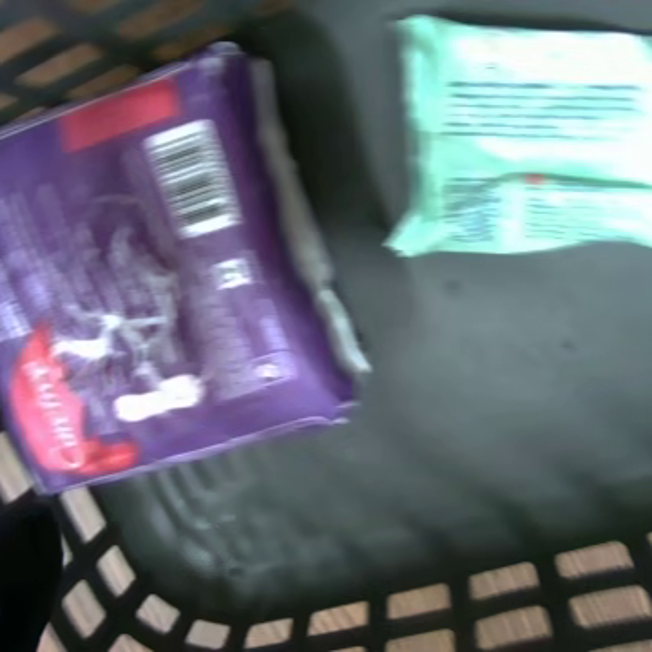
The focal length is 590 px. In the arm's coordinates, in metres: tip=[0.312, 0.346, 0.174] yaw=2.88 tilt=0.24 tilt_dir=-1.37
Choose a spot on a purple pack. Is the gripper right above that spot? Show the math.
Purple pack: at (124, 288)
Going straight down, the gripper lands at: (391, 324)
Offset right in the picture ≈ -0.084 m
Offset up in the picture ≈ 0.022 m
Picture right, in the arm's axes = (cos(yaw), sin(yaw)) = (cos(2.88), sin(2.88)) = (-0.966, 0.259)
Picture up, in the arm's axes = (-sin(yaw), cos(yaw)) = (-0.259, -0.966)
Move = offset right · picture right + offset up · picture up = -0.084 · (-0.966, 0.259) + 0.022 · (-0.259, -0.966) = (0.075, -0.043) m
New position = tip + move = (0.312, 0.346) + (0.075, -0.043) = (0.387, 0.303) m
Distance to move = √(0.075² + (-0.043)²) = 0.086 m
Lined up (within 0.02 m)? 0.086 ≥ 0.02, so no
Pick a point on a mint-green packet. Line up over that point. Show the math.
Mint-green packet: at (598, 134)
Going straight down, the gripper lands at: (391, 324)
Offset right in the picture ≈ 0.066 m
Offset up in the picture ≈ 0.073 m
Picture right, in the arm's axes = (cos(yaw), sin(yaw)) = (cos(2.88), sin(2.88)) = (-0.966, 0.259)
Picture up, in the arm's axes = (-sin(yaw), cos(yaw)) = (-0.259, -0.966)
Move = offset right · picture right + offset up · picture up = 0.066 · (-0.966, 0.259) + 0.073 · (-0.259, -0.966) = (-0.083, -0.053) m
New position = tip + move = (0.312, 0.346) + (-0.083, -0.053) = (0.229, 0.293) m
Distance to move = √((-0.083)² + (-0.053)²) = 0.098 m
Already lined up (within 0.02 m)? 0.098 ≥ 0.02, so no
